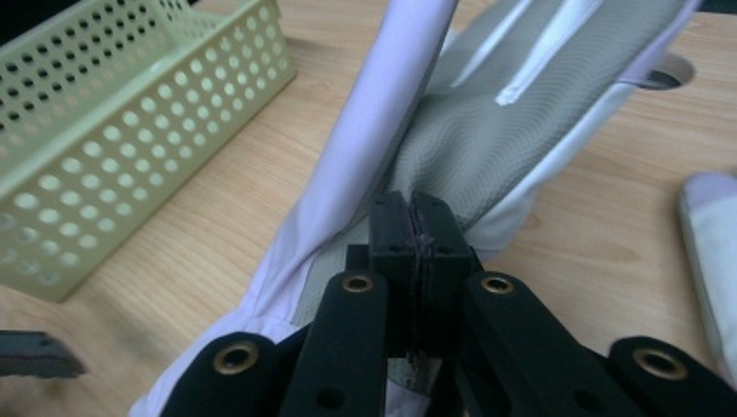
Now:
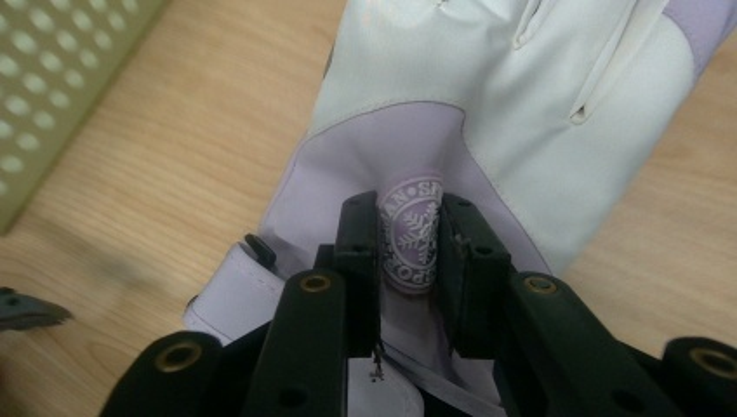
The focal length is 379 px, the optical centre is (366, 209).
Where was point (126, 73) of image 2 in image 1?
[197, 179]
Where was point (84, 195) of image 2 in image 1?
[134, 274]
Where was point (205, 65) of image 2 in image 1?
[260, 176]
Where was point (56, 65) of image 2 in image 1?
[146, 168]
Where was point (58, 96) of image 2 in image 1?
[140, 191]
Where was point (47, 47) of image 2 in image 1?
[144, 155]
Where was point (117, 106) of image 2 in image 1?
[182, 204]
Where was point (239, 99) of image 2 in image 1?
[280, 205]
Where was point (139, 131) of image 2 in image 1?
[194, 225]
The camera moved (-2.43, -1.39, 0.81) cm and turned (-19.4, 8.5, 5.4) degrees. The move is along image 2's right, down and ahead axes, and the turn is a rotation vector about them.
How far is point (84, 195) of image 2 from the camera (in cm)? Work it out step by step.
In image 1: (134, 274)
Lens distortion: small
Without the rotation = (134, 274) rotated by (19.4, -8.5, -5.4) degrees = (53, 171)
Parallax in x = 53 − 84 = -31 px
Pixels from centre = 53 − 366 = -313 px
Depth = (focal length × move right − pixels from centre × move ahead) / parallax = (379 × (-2.43) − (-313) × 0.81) / (-31) = (-920.97 − (-253.53)) / (-31) = -667.44 / (-31) = 21.5 cm
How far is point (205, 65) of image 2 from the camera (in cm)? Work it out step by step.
In image 1: (260, 176)
Lens distortion: small
Without the rotation = (260, 176) rotated by (19.4, -8.5, -5.4) degrees = (173, 46)
Parallax in x = 173 − 205 = -32 px
Pixels from centre = 173 − 366 = -193 px
Depth = (focal length × move right − pixels from centre × move ahead) / parallax = (379 × (-2.43) − (-193) × 0.81) / (-32) = (-920.97 − (-156.33)) / (-32) = -764.64 / (-32) = 23.9 cm
